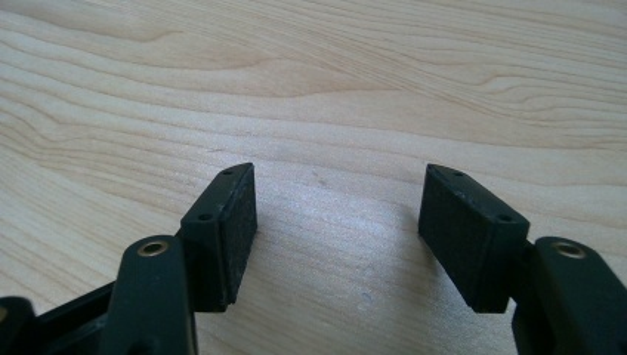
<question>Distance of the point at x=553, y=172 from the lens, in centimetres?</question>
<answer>Looks like 12.1cm.</answer>
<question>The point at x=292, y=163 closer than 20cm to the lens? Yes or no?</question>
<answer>yes</answer>
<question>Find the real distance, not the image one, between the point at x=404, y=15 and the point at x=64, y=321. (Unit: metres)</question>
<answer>approx 0.179m</answer>
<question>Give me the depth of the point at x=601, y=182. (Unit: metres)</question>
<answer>I'd say 0.119m.</answer>
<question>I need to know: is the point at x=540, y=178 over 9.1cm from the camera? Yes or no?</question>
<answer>yes</answer>
